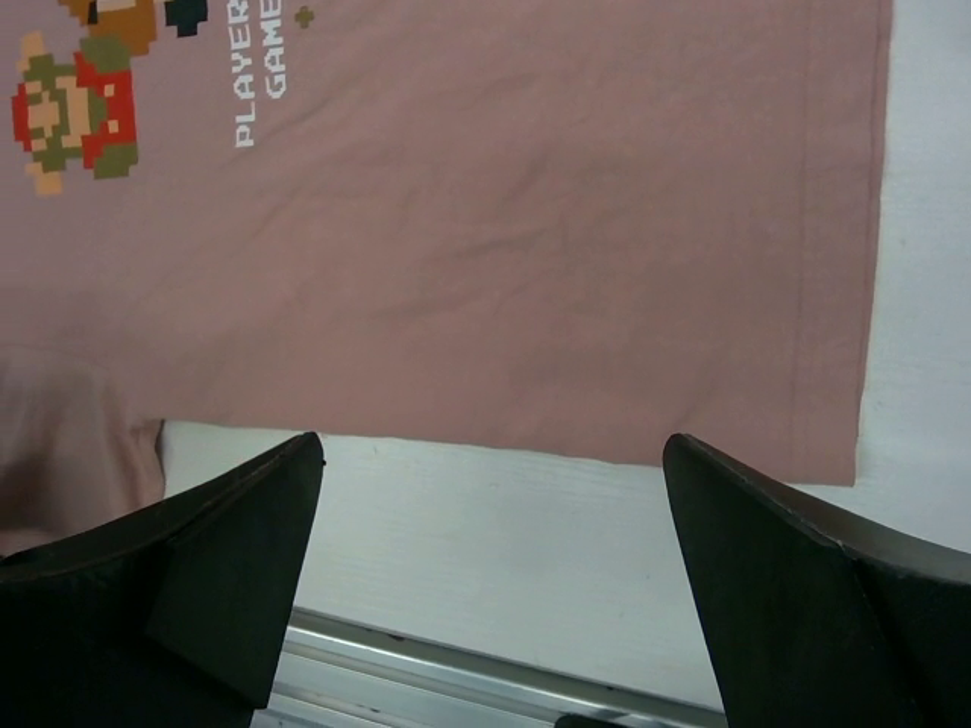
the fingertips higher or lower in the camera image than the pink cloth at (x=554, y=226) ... lower
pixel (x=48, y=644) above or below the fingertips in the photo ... below
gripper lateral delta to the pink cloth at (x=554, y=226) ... 3 cm right
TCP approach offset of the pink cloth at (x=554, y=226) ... 16 cm
